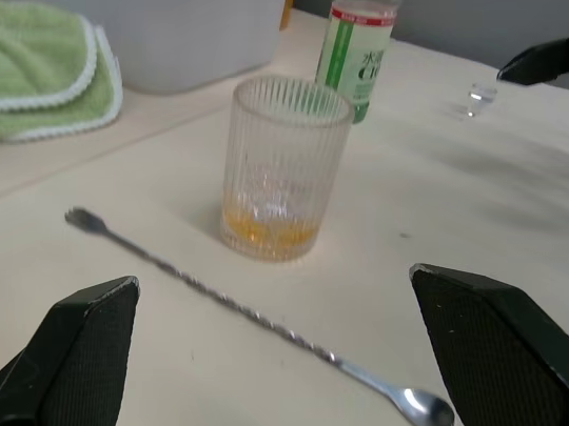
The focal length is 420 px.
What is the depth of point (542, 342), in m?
0.063
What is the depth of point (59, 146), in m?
0.364
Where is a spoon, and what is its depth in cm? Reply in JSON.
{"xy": [425, 409], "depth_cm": 19.7}
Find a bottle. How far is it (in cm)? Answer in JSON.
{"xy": [361, 17], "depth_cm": 37.3}
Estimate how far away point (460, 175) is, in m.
0.385
